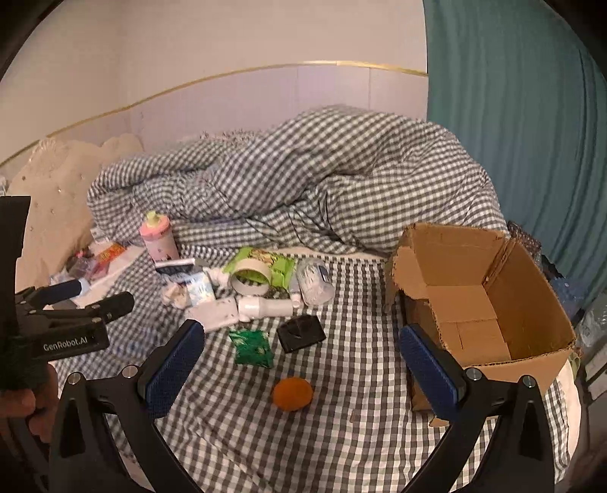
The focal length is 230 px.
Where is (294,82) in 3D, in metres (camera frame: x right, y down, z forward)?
(-0.048, -0.955, 1.044)

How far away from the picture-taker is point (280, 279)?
47.8cm

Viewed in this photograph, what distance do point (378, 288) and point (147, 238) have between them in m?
0.55

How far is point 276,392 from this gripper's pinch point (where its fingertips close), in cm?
21.8

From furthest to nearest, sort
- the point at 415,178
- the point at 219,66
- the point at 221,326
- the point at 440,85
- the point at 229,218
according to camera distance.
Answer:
the point at 219,66 → the point at 440,85 → the point at 229,218 → the point at 415,178 → the point at 221,326

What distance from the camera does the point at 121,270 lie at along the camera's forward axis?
547 mm

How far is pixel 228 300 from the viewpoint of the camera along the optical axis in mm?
433

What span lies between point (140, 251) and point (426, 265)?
798mm

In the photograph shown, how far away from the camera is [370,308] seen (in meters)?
0.43

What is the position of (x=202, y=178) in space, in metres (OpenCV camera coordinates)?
(-0.280, -0.208, 0.581)

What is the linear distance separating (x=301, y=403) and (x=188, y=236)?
52.0 cm

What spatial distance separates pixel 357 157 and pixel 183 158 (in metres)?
0.49

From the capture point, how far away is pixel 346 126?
1.468 ft

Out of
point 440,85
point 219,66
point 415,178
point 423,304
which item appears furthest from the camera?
point 219,66

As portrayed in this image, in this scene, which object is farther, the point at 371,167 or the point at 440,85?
the point at 440,85

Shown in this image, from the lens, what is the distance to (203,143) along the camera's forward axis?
0.63 m

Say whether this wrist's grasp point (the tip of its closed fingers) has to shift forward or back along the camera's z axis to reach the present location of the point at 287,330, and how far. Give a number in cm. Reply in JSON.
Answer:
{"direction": "forward", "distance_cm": 23.0}

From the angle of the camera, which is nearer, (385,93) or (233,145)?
(233,145)

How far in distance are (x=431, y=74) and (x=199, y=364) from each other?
1.60 metres

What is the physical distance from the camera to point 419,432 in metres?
0.23

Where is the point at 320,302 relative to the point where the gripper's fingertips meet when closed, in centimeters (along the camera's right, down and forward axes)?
(3.2, 5.6, 31.7)

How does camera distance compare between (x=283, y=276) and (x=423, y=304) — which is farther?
(x=283, y=276)

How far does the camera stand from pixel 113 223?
57.1 centimetres

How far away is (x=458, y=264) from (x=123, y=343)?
711mm

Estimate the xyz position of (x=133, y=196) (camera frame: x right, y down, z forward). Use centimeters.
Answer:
(-54.2, -18.4, 58.6)

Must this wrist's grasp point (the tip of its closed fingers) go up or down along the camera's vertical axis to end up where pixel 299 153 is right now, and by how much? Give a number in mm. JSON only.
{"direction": "up", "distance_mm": 249}

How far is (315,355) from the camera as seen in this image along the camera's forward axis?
0.36 m
